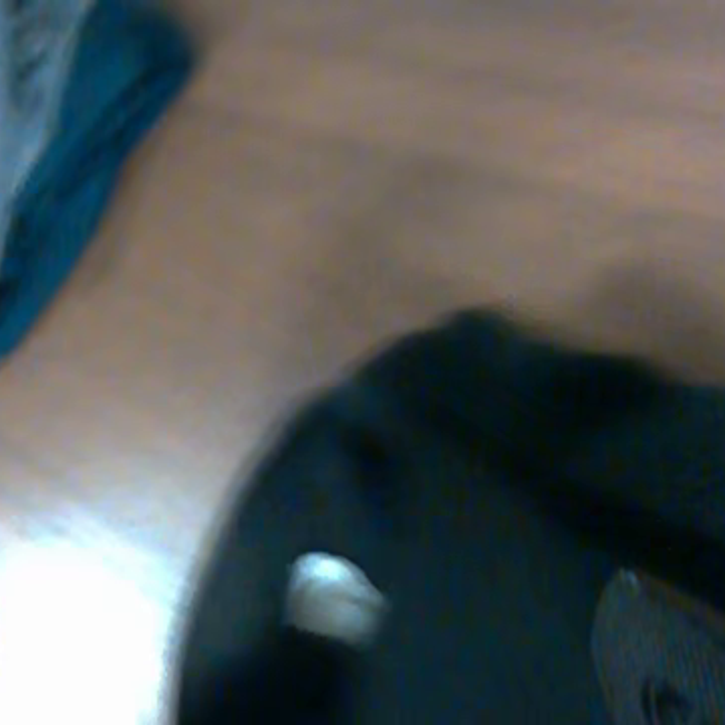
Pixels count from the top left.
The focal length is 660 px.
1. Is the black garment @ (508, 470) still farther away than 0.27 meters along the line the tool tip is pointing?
No
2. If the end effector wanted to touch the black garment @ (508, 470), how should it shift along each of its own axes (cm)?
You'd move 7.4 centimeters right, 5.6 centimeters down and 11.7 centimeters forward.
